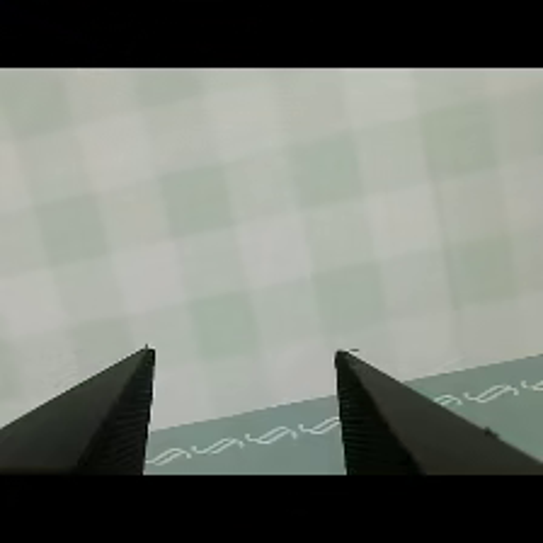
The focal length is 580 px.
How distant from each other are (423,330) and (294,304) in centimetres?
8.0

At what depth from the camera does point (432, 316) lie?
35.2 cm

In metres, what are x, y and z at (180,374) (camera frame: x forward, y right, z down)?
(0.365, -0.045, 0.059)

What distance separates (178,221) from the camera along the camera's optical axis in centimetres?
34.8

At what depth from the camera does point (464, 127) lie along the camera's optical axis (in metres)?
0.331

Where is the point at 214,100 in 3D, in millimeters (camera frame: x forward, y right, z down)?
(335, -22, -104)

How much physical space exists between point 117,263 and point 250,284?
0.082m

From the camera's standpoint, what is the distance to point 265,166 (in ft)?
1.116

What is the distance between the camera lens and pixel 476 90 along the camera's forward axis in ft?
1.074

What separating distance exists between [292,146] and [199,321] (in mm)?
118

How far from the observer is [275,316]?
0.356m

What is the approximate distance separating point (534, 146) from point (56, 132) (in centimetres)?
27.6

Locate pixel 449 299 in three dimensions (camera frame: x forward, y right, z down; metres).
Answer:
(0.349, 0.118, 0.011)

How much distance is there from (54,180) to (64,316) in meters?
0.083

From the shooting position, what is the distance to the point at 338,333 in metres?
0.356

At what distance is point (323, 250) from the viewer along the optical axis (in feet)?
1.140

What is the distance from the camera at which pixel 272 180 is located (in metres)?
0.342

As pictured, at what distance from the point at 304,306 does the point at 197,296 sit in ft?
0.214
